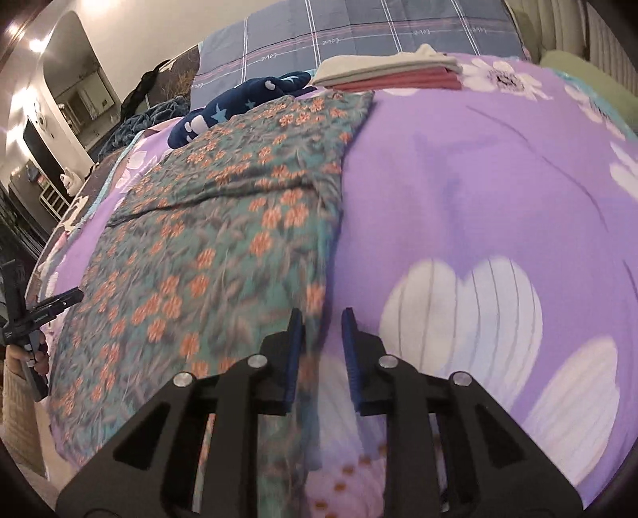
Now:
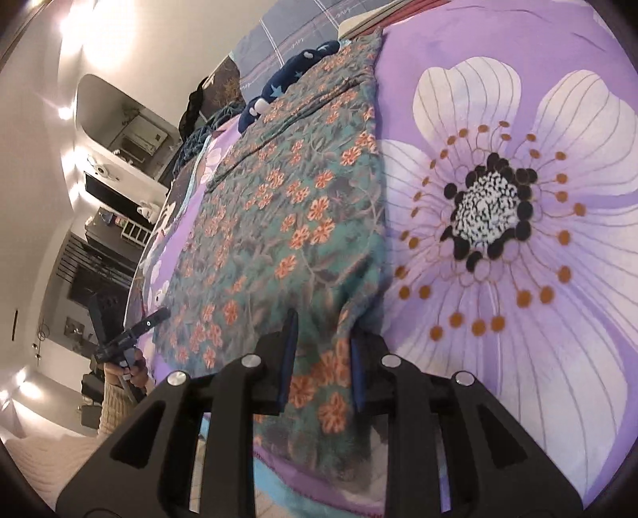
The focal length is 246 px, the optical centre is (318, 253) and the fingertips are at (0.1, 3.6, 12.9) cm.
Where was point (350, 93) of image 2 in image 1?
[297, 206]
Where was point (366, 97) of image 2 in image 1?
[319, 241]
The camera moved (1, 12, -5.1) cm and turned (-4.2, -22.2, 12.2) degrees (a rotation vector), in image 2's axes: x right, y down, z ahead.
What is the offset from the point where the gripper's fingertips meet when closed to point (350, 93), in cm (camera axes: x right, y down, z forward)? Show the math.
Same point in image 1: (297, 206)
Lens distortion: too large to triangulate
Estimated depth ~ 21.8 cm
Right of the camera ~ 3.4 cm
Down from the camera ~ -16.9 cm
Offset = (right, down, depth) - fingertips = (3.4, -16.9, 21.8) - (0.1, 3.6, 12.9) = (3.3, -20.5, 8.9) cm
Between the fingers? no
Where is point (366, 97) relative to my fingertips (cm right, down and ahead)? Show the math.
Same point in image 1: (319, 241)
Lens distortion: too large to triangulate
Estimated depth ~ 18.3 cm
Right of the camera ~ 4.2 cm
Down from the camera ~ -13.8 cm
Offset = (right, down, depth) - fingertips = (4.2, -13.8, 18.3) - (0.1, 3.6, 12.9) = (4.1, -17.4, 5.4) cm
Between the fingers? no
